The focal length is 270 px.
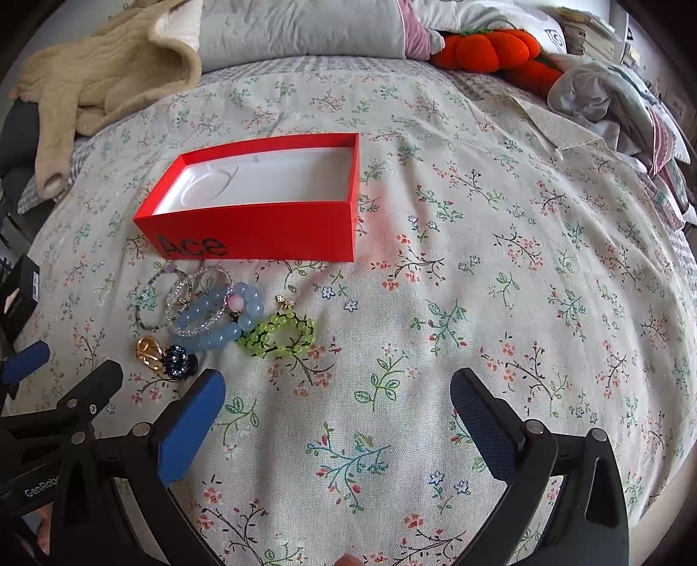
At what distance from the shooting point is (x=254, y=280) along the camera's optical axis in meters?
0.19

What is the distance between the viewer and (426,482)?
11.9 cm

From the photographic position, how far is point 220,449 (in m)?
0.12

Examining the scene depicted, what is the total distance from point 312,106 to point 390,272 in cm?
34.0

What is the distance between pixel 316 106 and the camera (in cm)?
35.1

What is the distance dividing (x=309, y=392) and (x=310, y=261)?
95mm

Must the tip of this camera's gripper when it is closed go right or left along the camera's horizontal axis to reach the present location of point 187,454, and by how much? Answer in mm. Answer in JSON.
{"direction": "left", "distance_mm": 52}

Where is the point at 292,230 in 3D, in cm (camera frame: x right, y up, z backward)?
(-3.1, 4.1, -16.6)

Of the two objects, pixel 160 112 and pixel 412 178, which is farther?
pixel 160 112

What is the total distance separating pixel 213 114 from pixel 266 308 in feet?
1.36

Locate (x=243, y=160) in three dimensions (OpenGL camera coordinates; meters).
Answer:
(-0.088, 0.121, -0.209)

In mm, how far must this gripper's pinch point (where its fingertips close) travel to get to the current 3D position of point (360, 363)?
31

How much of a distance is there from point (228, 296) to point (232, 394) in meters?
0.07

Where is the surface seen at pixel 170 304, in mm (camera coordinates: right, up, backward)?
(-139, -8, -187)

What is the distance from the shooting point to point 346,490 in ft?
0.39

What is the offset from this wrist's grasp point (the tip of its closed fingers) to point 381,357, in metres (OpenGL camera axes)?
(0.024, -0.002, -0.031)

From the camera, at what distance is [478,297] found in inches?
7.00

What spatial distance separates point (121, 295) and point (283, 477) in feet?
0.71

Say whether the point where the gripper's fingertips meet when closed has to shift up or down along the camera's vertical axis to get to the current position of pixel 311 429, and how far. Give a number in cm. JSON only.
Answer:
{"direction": "down", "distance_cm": 3.8}

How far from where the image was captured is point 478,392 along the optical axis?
3.24 inches

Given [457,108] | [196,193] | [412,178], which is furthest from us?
[457,108]

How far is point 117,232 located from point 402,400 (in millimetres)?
344

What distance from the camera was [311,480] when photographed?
119 mm

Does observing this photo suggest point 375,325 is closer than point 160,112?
Yes

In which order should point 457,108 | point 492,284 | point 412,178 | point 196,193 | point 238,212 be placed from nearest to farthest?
point 238,212 < point 492,284 < point 196,193 < point 412,178 < point 457,108

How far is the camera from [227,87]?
35.1 cm

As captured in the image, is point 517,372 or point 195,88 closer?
point 517,372
